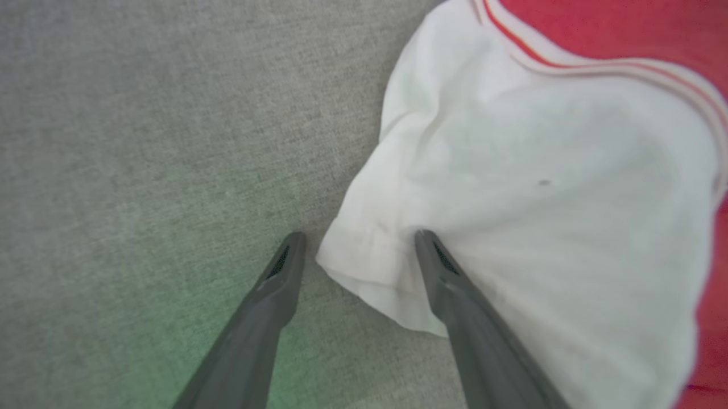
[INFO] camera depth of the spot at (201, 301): 0.090 m
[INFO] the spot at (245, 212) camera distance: 0.096 m
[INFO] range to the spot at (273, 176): 0.098 m
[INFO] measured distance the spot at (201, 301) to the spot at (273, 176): 0.047 m
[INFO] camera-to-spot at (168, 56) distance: 0.099 m
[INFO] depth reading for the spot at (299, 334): 0.094 m
